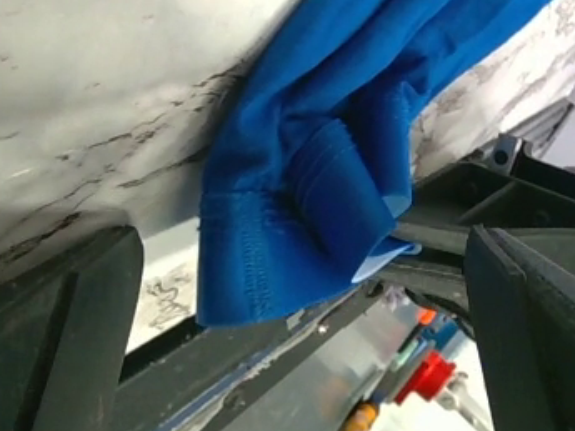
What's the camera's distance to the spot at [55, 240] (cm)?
13.7 centimeters.

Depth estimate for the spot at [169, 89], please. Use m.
0.131 meters.

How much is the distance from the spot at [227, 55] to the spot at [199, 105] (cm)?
1.3 centimeters.

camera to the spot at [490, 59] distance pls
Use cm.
32.0 centimeters.

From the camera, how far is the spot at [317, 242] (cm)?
16.8 centimeters.

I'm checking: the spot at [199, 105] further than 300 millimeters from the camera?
No.

